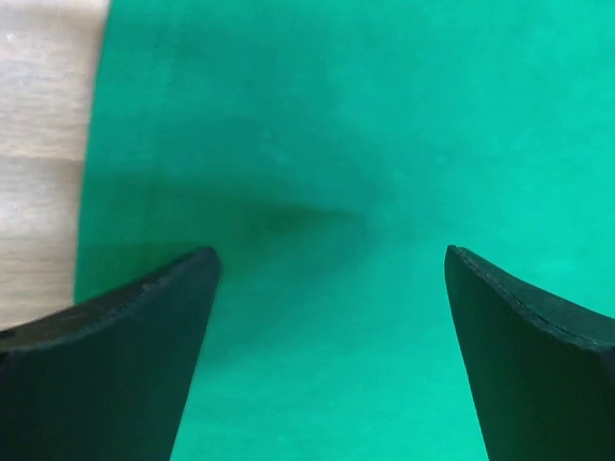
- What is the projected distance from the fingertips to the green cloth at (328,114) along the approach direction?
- 4.1 centimetres.
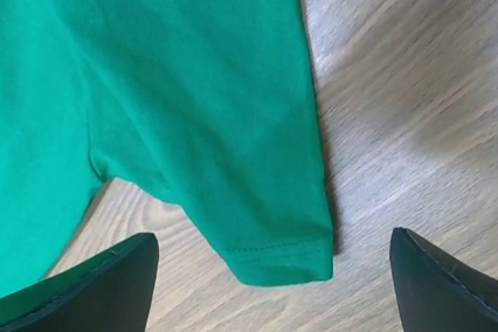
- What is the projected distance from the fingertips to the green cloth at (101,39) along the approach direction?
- 8.8 centimetres.
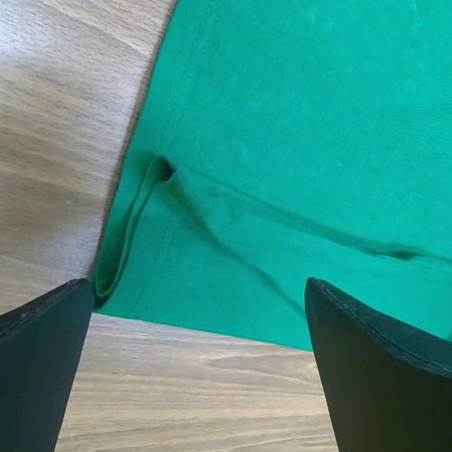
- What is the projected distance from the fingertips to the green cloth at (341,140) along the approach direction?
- 11.4 centimetres.
